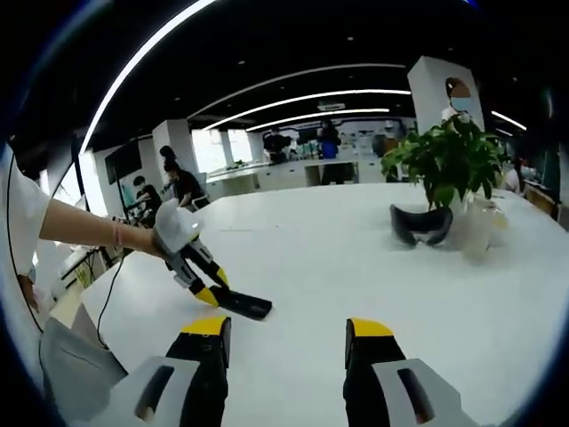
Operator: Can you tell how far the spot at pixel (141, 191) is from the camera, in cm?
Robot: That's 205.4 centimetres.
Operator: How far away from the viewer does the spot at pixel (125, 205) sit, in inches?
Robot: It's roughly 56.1 inches from the lens.
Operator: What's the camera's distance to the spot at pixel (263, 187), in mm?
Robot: About 2877 millimetres from the camera.
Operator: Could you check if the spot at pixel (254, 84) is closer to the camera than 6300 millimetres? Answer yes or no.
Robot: Yes
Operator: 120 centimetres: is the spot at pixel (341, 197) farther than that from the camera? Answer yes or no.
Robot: No
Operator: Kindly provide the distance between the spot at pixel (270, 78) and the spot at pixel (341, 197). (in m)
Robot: Just about 3.343 metres.
